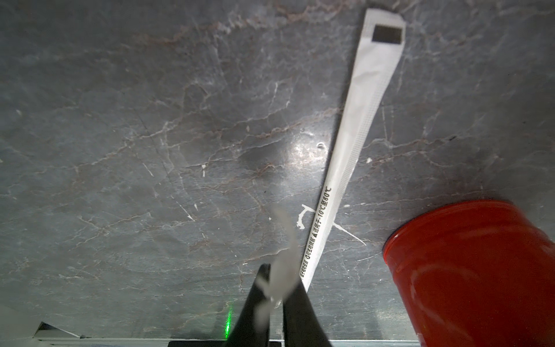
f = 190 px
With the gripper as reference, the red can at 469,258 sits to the right.
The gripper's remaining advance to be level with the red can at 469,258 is 0.9 cm.
